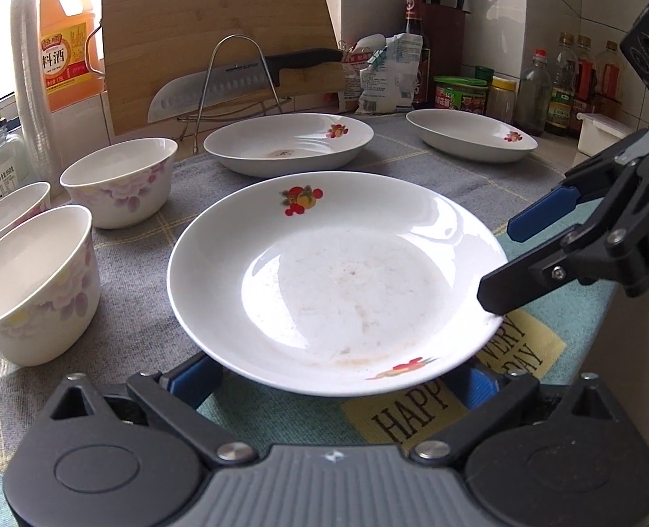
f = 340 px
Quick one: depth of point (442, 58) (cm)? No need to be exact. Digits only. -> 56
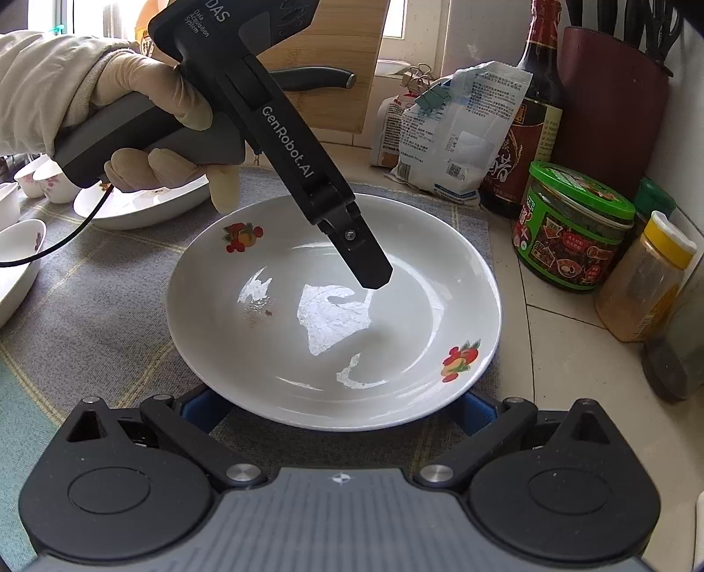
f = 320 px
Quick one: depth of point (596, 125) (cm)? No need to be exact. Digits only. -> 21
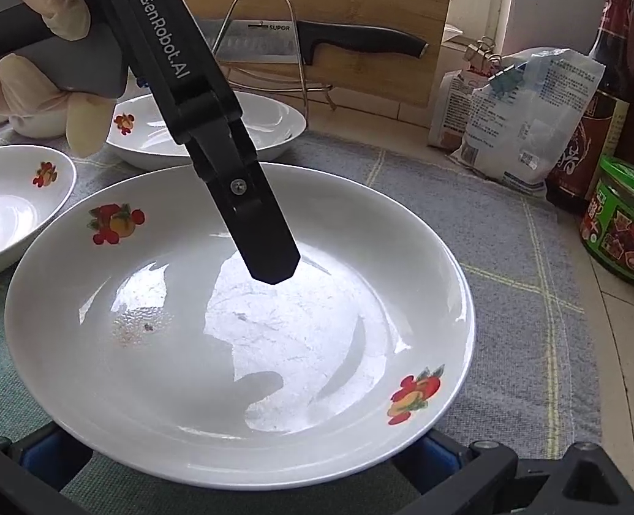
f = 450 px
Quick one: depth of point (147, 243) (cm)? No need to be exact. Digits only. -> 19
